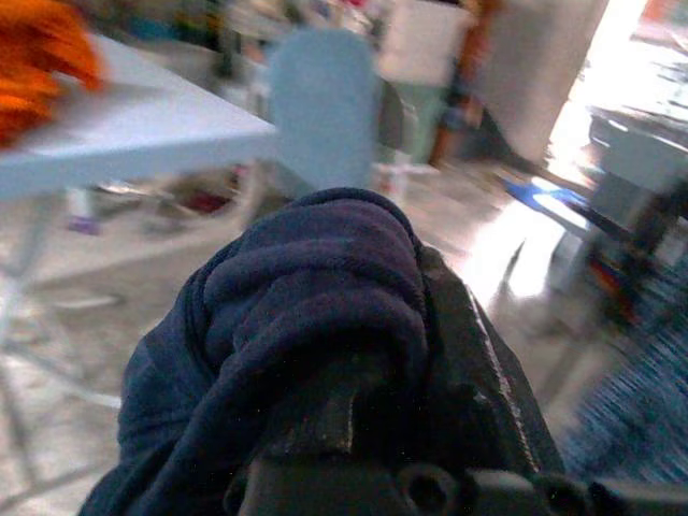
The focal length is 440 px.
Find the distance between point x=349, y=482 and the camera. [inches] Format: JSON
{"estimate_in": 2.4}
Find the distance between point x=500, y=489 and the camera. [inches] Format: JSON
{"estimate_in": 2.4}
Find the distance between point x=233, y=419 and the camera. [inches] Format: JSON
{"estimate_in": 2.5}
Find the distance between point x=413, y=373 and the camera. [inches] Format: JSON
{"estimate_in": 2.5}
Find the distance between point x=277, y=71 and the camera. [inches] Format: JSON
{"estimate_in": 41.7}
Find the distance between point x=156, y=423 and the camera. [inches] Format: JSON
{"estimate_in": 3.9}
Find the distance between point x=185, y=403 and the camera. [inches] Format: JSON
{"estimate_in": 3.8}
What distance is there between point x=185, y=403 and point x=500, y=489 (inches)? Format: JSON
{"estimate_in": 2.6}
